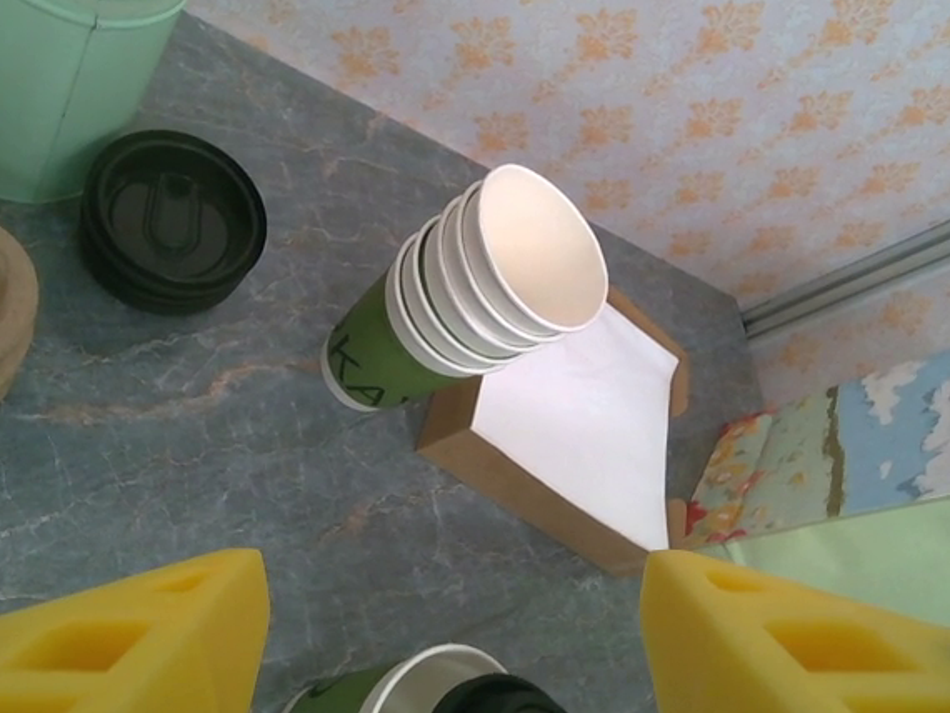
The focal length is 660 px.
Q1. Would a leftward sideways sweep of the gripper, in the camera's view, be the direction that could clip the mint-green tumbler at pixel (x=40, y=54)?
A1. yes

Q2. To nudge the mint-green tumbler at pixel (x=40, y=54) with the gripper, which way should the gripper head, left or right, from the camera's view?
A2. left

Q3. With y pointing up, when moving the mouse from the mint-green tumbler at pixel (x=40, y=54) to the black lid at pixel (x=174, y=227), is the vertical offset positive or negative?
A3. negative

